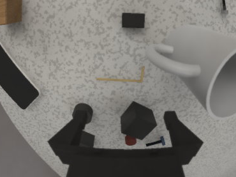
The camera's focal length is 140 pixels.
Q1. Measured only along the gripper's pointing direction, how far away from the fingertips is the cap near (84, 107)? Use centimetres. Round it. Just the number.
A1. 6

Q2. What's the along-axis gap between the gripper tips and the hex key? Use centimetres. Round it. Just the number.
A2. 7

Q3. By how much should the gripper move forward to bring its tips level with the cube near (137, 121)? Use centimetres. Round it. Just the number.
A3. 4

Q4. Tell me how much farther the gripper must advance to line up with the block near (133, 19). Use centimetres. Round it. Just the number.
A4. 6

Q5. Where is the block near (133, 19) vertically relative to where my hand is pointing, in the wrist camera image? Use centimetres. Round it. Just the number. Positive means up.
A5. +8

